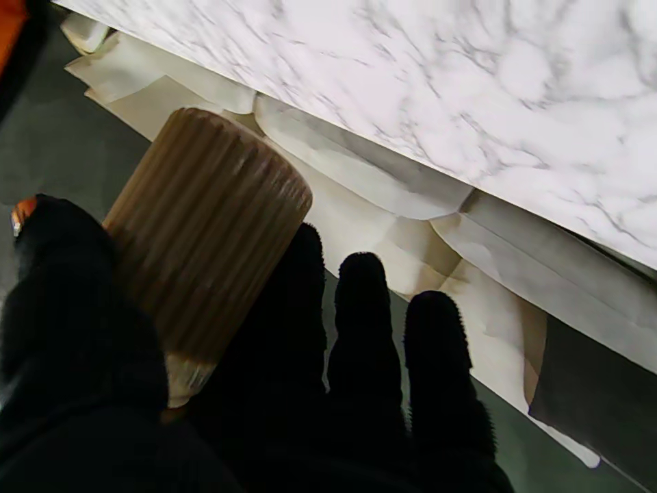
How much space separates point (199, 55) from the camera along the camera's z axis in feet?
1.721

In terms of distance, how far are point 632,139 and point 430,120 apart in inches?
5.75

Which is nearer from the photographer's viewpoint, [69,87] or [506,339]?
[506,339]

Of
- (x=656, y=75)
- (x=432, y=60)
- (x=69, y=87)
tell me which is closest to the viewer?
(x=656, y=75)

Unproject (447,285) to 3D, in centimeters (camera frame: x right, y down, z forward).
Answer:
(18.7, 6.3, 62.8)

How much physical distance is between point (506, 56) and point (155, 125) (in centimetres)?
74.0

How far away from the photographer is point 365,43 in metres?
0.299

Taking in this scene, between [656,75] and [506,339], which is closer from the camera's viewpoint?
[656,75]

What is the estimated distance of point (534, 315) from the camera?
599 mm

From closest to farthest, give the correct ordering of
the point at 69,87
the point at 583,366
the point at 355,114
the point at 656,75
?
1. the point at 656,75
2. the point at 355,114
3. the point at 583,366
4. the point at 69,87

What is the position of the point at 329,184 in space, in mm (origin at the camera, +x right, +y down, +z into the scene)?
(-1, -114, 703)

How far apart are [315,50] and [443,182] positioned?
356 mm

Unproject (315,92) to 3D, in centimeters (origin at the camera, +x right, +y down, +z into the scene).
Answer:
(-1.7, -17.3, 42.8)

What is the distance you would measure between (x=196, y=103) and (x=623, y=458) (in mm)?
949

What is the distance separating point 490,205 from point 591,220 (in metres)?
0.284

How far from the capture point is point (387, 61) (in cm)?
30.5

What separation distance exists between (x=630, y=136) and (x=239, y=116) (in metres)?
0.676

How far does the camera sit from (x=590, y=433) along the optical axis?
22.07 inches

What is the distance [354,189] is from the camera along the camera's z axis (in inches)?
26.94

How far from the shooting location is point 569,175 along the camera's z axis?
314 millimetres

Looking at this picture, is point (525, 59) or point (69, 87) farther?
point (69, 87)

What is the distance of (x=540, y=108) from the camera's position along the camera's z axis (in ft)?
0.864

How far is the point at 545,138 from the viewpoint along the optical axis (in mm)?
288
